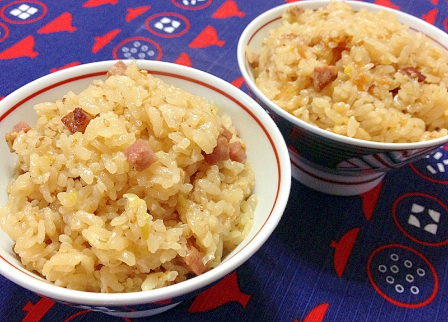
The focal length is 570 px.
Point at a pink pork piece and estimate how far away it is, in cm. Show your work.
Pixel: (140, 155)
Edge pixels: (128, 146), (152, 164)
Size in the image = √((152 - 128)² + (164 - 146)²) = 30 px
Physical size ≈ 1.2 cm
Depth = focal length × physical size / size in the image = 570 × 1.2 / 30 = 22.8 cm
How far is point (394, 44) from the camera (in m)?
0.32
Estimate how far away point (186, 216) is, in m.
0.24
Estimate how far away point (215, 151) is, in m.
0.25
